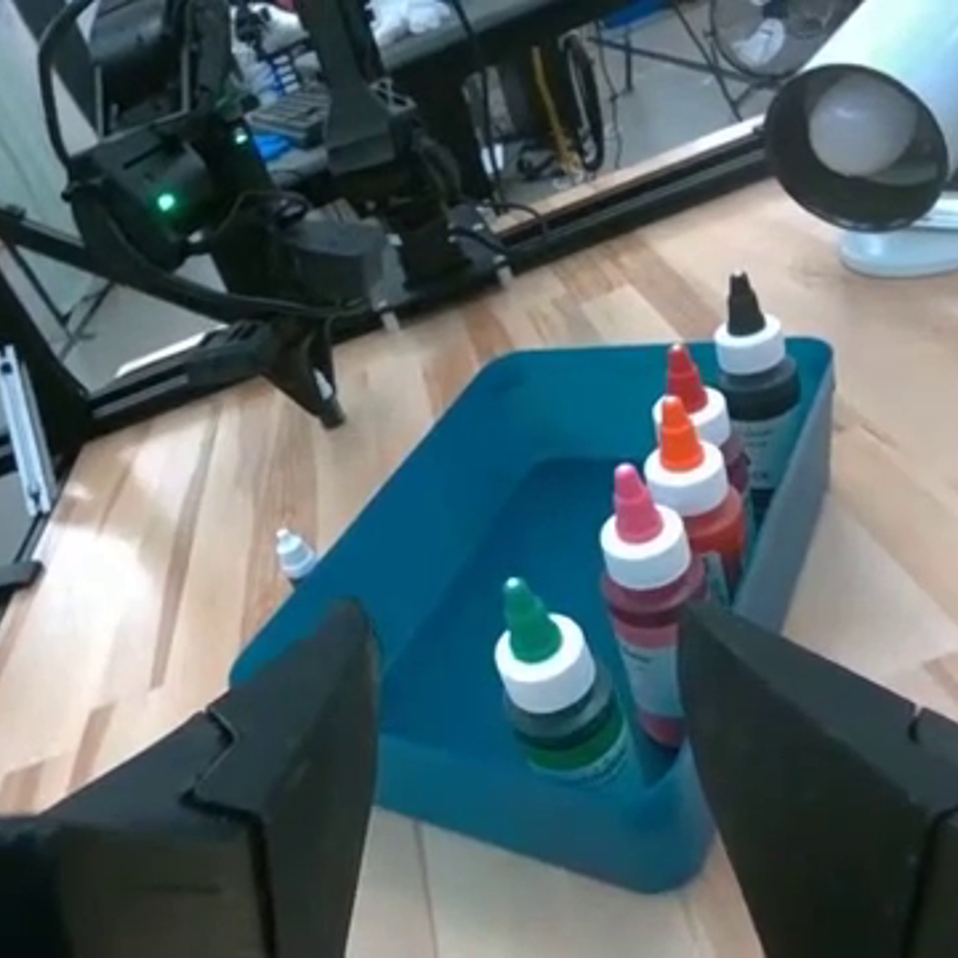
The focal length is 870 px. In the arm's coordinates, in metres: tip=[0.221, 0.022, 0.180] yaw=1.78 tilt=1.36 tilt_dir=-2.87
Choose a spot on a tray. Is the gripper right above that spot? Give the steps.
Tray: at (472, 533)
Spot straight below the gripper: below the picture
Gap right in the picture ≈ -0.059 m
Gap up in the picture ≈ 0.297 m
Picture right, in the arm's axes = (cos(yaw), sin(yaw)) = (cos(1.78), sin(1.78)) = (-0.208, 0.978)
Picture up, in the arm's axes = (-sin(yaw), cos(yaw)) = (-0.978, -0.208)
Move = gap right × picture right + gap up × picture up = -0.059 × (-0.208, 0.978) + 0.297 × (-0.978, -0.208) = (-0.278, -0.119) m
Goal = tip + move = (0.221, 0.022) + (-0.278, -0.119) = (-0.057, -0.097) m
Length of the move = √((-0.278)² + (-0.119)²) = 0.302 m
Lined up (within 0.02 m)? 0.302 ≥ 0.02, so no
